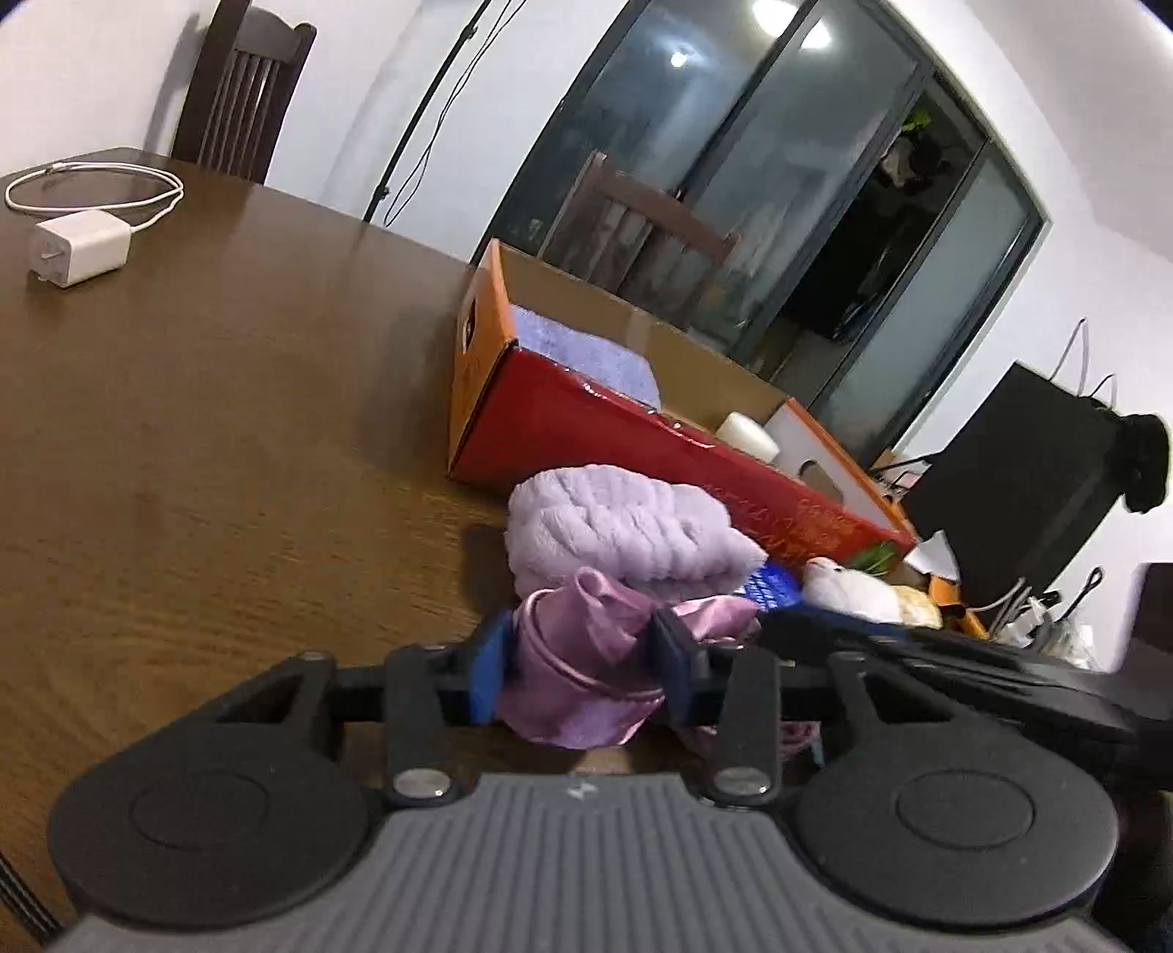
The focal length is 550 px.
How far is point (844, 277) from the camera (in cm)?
256.7
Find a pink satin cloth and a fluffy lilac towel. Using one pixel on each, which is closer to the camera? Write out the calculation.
Pink satin cloth: pixel (584, 686), depth ≈ 13.1 cm
Fluffy lilac towel: pixel (661, 537), depth ≈ 20.2 cm
Depths: 13.1 < 20.2
Closer to the camera: pink satin cloth
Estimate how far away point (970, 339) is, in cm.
230.4
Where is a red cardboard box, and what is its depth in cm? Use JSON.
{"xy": [523, 415], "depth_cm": 22.6}
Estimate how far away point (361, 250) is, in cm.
43.4
